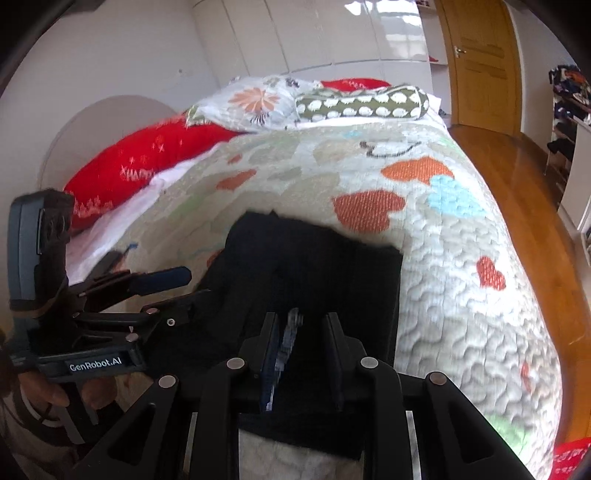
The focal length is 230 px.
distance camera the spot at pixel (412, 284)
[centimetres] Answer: 18.8 cm.
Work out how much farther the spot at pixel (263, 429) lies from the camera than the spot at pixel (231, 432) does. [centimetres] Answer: 7.6 cm.
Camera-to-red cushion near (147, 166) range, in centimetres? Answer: 69.3 cm.
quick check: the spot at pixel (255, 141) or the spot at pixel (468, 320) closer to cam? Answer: The spot at pixel (468, 320).
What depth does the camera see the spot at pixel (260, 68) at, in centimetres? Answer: 164.3 cm.
